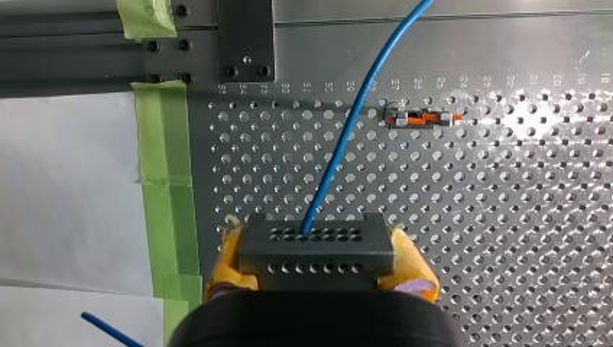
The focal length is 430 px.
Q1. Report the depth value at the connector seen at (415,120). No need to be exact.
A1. About 25cm

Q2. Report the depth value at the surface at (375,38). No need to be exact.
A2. About 39cm

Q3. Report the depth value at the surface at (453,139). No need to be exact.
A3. About 40cm

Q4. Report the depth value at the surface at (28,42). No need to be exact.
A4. About 42cm

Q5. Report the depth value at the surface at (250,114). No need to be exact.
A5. About 41cm

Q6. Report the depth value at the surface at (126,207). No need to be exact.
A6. About 44cm

